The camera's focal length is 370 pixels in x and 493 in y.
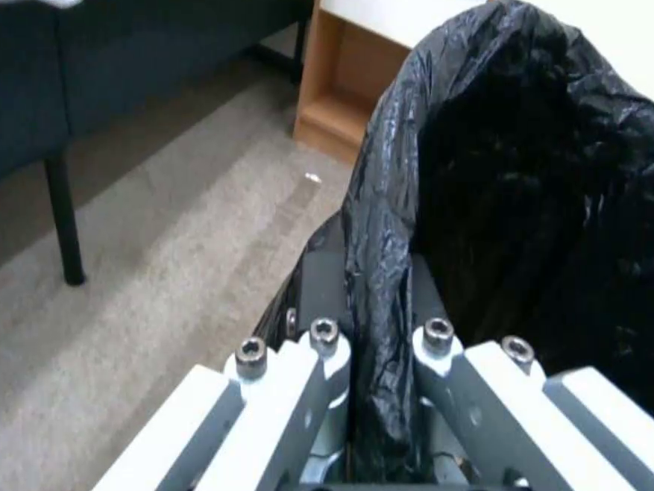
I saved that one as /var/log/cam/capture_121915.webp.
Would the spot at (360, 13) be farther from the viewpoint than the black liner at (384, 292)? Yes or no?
Yes.
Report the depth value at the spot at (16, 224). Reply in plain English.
The z-distance from the camera to the spot at (16, 224) is 23.6 inches.
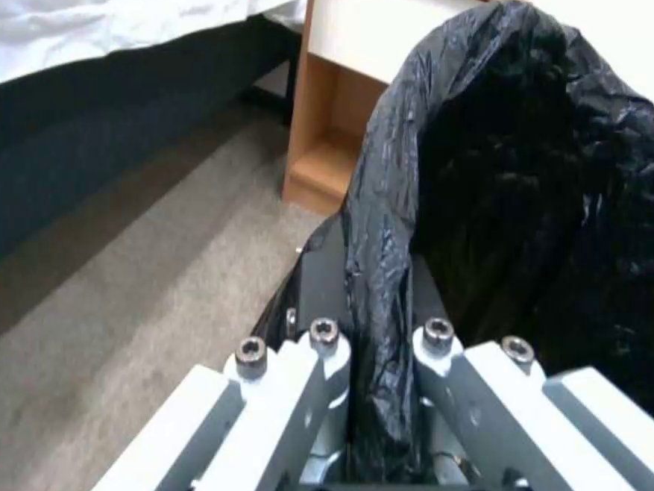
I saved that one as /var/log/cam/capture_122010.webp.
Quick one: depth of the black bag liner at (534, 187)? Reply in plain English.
Looking through the camera, the black bag liner at (534, 187) is about 7.8 inches away.
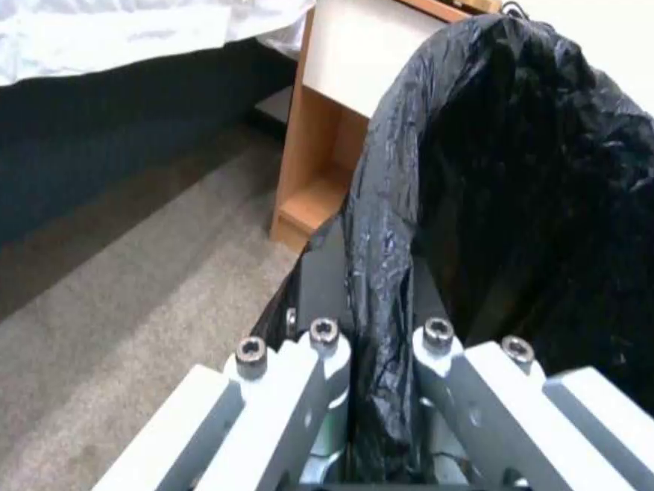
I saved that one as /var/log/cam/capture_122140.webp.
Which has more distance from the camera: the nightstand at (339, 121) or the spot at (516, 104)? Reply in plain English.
Checking the spot at (516, 104) against the nightstand at (339, 121), the farther from the camera turns out to be the nightstand at (339, 121).
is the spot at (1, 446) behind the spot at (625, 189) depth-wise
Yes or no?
Yes.
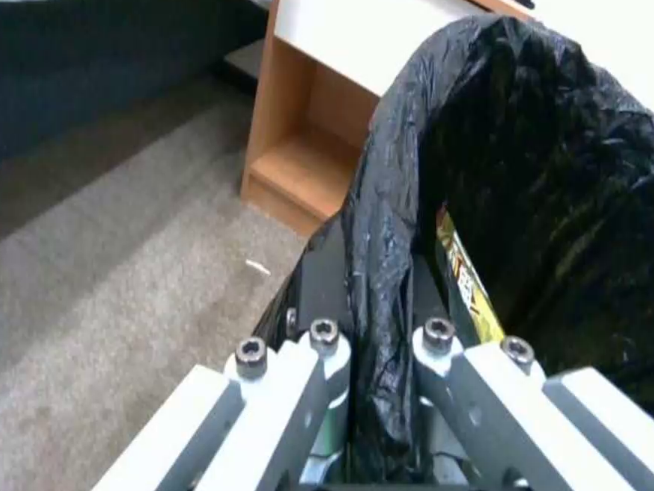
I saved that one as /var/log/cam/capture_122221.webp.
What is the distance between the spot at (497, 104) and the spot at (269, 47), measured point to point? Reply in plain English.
distance from the spot at (497, 104) to the spot at (269, 47) is roughly 21.8 inches
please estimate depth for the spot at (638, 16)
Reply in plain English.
From the lens, the spot at (638, 16) is about 30.7 inches away.
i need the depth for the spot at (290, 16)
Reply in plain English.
The spot at (290, 16) is at a depth of 24.1 inches.
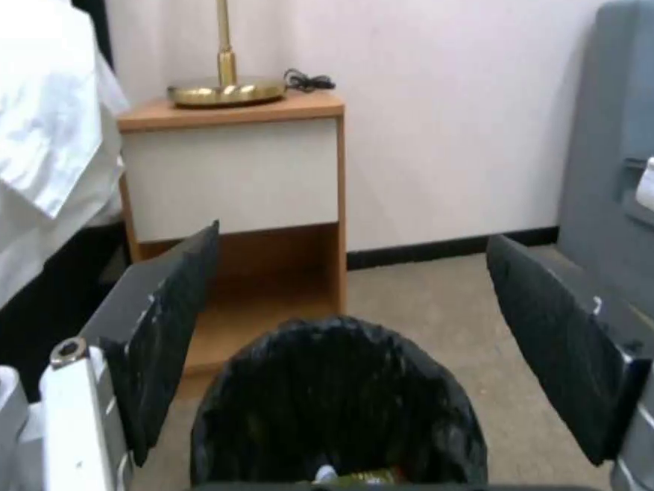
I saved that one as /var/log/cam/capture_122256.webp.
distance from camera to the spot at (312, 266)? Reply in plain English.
Measured from the camera, the spot at (312, 266) is 40.4 inches away.
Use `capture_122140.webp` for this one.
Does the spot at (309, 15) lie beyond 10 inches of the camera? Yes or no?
Yes.
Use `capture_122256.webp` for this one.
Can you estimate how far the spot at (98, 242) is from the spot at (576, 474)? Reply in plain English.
Between the spot at (576, 474) and the spot at (98, 242), the distance is 36.7 inches.
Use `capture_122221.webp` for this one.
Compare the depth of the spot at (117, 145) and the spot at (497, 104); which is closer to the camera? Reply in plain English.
Looking at the spot at (117, 145) and the spot at (497, 104), the camera sits closer to the spot at (497, 104).
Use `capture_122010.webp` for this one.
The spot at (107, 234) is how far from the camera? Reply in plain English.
The spot at (107, 234) has a depth from the camera of 27.1 inches.
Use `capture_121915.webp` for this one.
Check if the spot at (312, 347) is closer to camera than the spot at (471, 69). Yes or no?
Yes.
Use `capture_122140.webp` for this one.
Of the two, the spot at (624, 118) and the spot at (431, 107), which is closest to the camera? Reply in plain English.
Looking at the spot at (624, 118) and the spot at (431, 107), the camera sits closer to the spot at (431, 107).
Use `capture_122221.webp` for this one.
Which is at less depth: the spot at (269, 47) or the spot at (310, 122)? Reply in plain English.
Of the two, the spot at (269, 47) and the spot at (310, 122), the one nearest the camera is the spot at (269, 47).
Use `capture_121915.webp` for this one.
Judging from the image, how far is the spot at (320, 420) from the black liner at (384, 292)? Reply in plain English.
A straight line from the spot at (320, 420) to the black liner at (384, 292) would be 1.2 inches long.
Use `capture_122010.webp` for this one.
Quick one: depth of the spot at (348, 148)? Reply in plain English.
The z-distance from the camera to the spot at (348, 148) is 39.8 inches.
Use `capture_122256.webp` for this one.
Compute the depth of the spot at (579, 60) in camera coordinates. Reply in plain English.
Along the camera's viewing axis, the spot at (579, 60) is 43.7 inches out.
